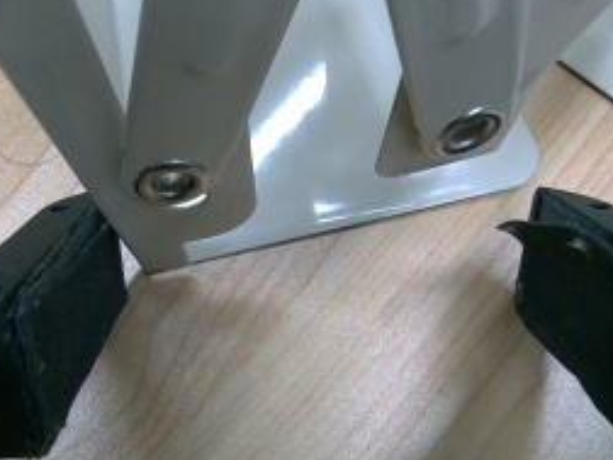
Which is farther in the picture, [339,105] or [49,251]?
[339,105]

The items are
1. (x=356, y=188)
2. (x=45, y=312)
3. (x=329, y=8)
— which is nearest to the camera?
(x=45, y=312)

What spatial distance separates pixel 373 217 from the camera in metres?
0.108

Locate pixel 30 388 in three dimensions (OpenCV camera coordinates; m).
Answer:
(-0.034, 0.020, 0.063)

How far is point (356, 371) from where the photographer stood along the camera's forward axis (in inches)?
3.75

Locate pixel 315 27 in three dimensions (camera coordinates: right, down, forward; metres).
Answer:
(0.002, -0.050, 0.130)

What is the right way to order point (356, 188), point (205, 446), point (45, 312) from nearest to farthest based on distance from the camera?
point (45, 312) → point (205, 446) → point (356, 188)

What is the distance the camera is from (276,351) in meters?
0.096

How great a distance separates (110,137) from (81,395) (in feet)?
0.180

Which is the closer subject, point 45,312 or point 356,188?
point 45,312

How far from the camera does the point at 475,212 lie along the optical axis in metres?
0.110

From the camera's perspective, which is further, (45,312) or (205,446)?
(205,446)

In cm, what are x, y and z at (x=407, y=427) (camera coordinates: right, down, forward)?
(1.7, 3.4, 9.1)

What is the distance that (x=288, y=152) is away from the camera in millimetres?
114

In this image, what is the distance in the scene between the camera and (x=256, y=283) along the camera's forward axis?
0.101m

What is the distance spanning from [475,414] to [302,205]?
0.051m

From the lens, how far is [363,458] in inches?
3.50

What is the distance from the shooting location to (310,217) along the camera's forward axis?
0.108 metres

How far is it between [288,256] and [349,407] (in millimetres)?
30

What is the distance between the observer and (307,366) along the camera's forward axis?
0.312 ft

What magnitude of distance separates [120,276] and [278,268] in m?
0.030

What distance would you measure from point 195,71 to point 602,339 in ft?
0.217
